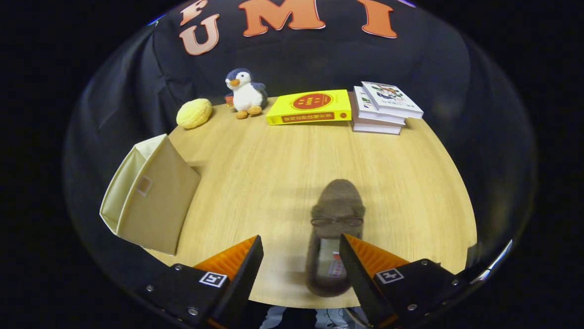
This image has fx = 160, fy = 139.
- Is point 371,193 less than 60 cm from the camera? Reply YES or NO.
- YES
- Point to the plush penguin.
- 245,93
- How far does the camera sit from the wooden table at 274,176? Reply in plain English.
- From the lens, the wooden table at 274,176 is about 37.3 cm away.
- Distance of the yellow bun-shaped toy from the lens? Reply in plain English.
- The yellow bun-shaped toy lies at roughly 55.1 cm from the camera.
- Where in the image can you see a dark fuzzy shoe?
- 334,235
